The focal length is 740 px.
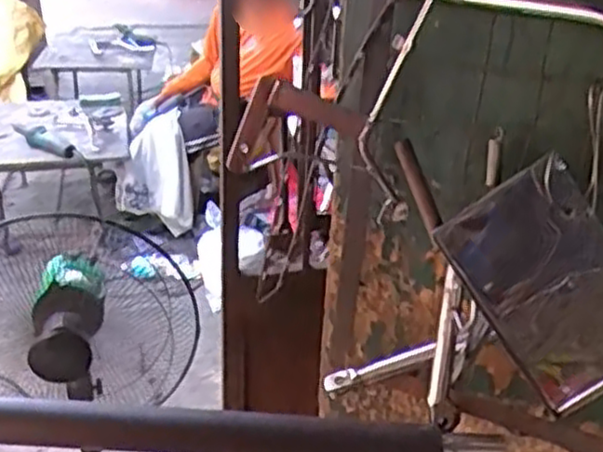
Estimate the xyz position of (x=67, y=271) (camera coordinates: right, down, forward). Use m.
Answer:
(-0.409, 0.079, 1.298)

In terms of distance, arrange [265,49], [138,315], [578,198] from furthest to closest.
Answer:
[265,49] > [138,315] > [578,198]

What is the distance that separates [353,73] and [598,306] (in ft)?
1.108

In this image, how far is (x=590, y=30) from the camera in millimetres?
699

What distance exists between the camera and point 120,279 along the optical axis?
8.329 ft

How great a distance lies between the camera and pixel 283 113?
972mm

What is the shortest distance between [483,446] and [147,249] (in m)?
2.220

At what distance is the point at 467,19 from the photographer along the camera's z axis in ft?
2.431

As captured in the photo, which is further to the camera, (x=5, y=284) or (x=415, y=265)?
(x=5, y=284)

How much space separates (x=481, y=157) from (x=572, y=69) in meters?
0.125

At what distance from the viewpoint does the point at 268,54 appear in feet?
9.000

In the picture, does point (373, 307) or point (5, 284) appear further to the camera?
point (5, 284)

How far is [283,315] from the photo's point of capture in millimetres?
1147

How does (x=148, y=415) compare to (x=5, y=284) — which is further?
(x=5, y=284)

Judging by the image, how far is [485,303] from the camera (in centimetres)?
72.5

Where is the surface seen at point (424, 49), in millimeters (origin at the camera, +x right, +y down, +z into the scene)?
(131, -188, 790)

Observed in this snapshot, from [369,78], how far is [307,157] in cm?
24.7

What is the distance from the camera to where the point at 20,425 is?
73.9 cm

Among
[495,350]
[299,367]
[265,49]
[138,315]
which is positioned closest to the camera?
[495,350]

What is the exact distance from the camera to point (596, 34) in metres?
0.700

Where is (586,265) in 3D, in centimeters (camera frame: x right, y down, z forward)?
(27.4, 3.8, 71.4)

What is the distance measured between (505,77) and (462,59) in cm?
4.8

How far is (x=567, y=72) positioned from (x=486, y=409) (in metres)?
0.374
